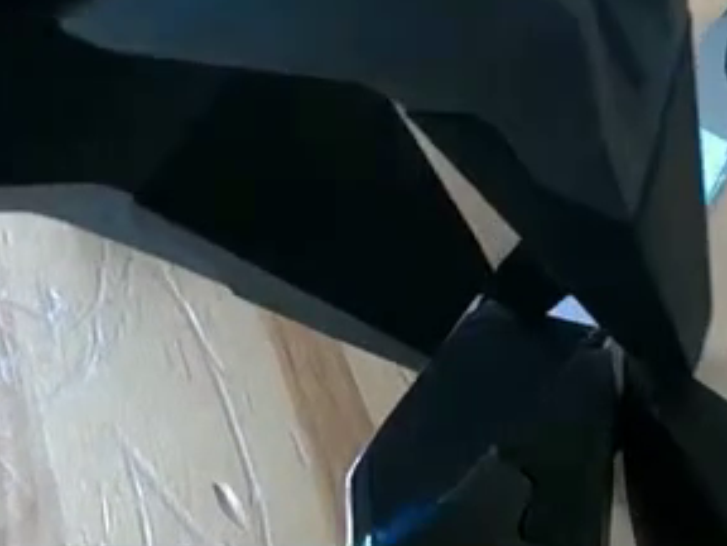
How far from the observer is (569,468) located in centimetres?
6.9

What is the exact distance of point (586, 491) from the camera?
0.065 m

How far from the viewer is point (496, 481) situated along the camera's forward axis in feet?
0.222

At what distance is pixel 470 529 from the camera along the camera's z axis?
61mm

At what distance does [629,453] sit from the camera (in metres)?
0.087

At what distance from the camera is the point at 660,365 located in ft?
0.298

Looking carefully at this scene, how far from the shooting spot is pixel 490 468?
0.071m
